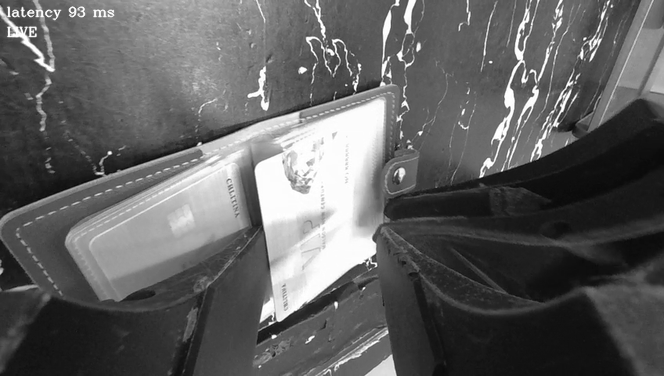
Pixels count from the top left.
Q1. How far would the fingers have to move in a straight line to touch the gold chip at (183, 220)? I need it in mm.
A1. It measures 58 millimetres.

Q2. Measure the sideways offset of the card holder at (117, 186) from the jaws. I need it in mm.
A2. That's 63 millimetres to the left.

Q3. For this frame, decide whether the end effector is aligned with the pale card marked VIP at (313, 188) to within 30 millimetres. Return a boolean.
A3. true

